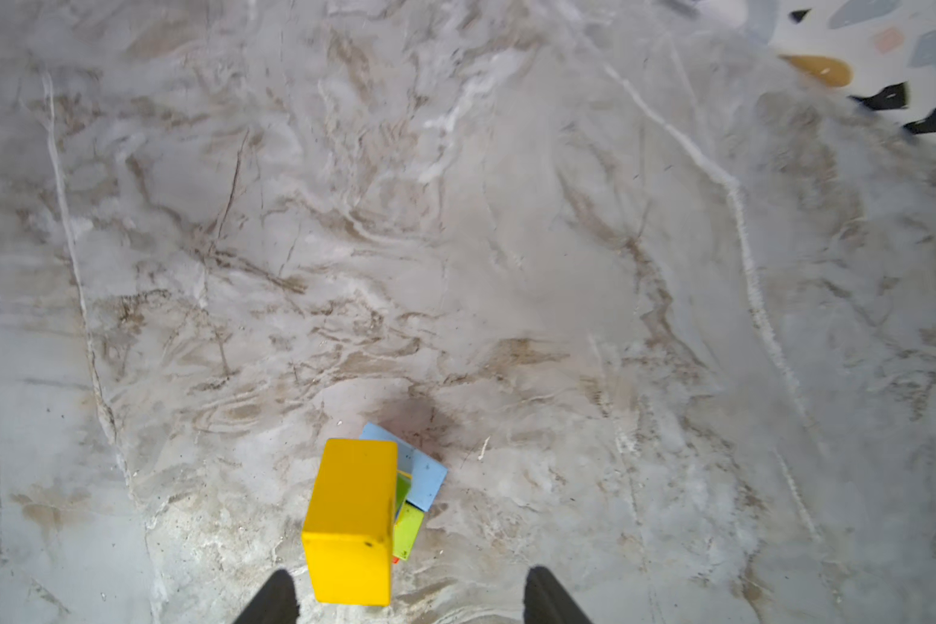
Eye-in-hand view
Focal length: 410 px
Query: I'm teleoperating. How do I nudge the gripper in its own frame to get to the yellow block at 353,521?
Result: 18 mm to the left, then 20 mm down, then 38 mm forward
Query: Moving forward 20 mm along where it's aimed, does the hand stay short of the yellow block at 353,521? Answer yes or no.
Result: Yes
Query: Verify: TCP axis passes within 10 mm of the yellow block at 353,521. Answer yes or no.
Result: No
